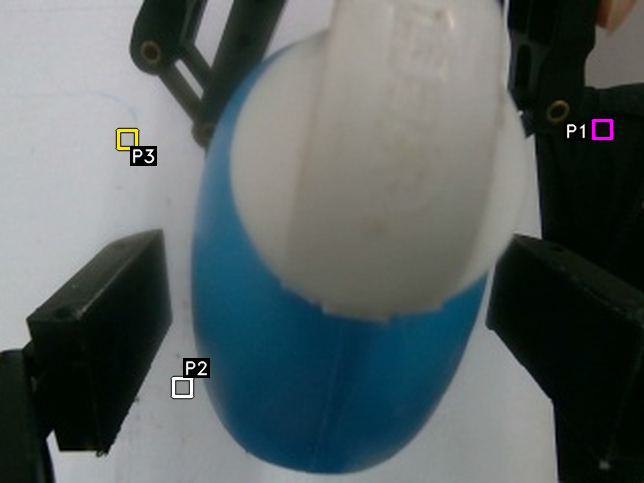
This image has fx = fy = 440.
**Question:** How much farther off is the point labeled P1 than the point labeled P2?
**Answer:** That's about 0.158m.

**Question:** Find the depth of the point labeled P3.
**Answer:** 0.323m or so.

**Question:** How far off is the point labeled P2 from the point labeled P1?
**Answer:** ~0.463m

